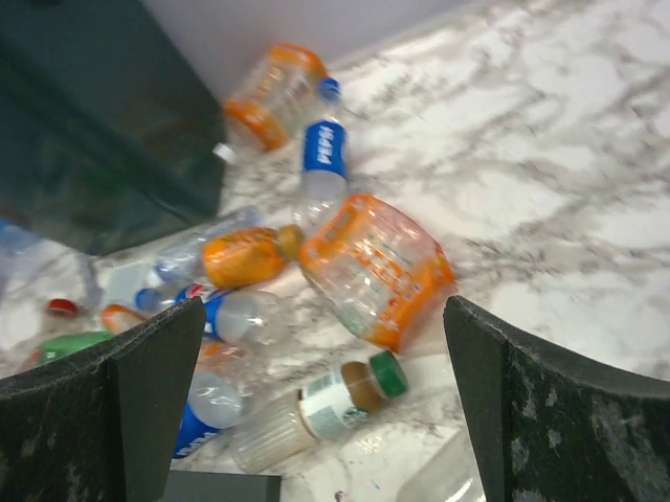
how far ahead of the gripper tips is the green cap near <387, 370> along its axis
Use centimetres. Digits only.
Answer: 6.8
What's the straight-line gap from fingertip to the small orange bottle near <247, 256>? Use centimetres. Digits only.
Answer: 32.9
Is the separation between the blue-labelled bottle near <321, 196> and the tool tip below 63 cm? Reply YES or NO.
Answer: YES
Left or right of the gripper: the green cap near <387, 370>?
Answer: right
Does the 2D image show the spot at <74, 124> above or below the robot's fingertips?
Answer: above
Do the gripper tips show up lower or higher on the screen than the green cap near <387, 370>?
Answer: higher
